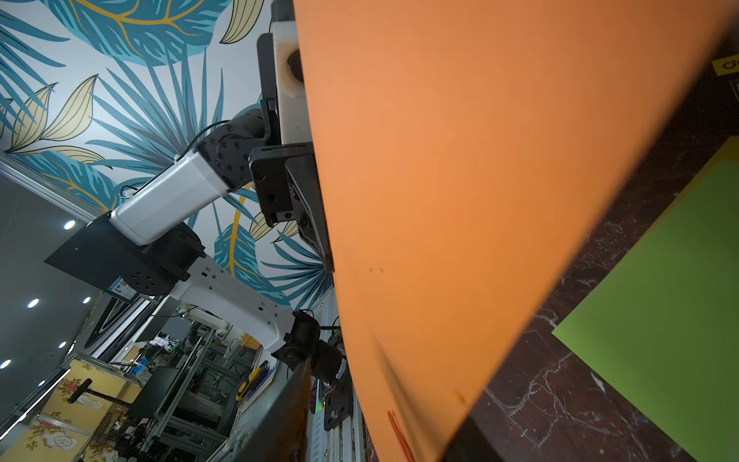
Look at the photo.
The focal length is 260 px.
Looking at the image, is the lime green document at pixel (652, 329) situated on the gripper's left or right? right
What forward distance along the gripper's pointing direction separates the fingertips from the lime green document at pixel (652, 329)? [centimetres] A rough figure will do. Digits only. 10
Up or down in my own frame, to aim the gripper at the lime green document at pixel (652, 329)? down
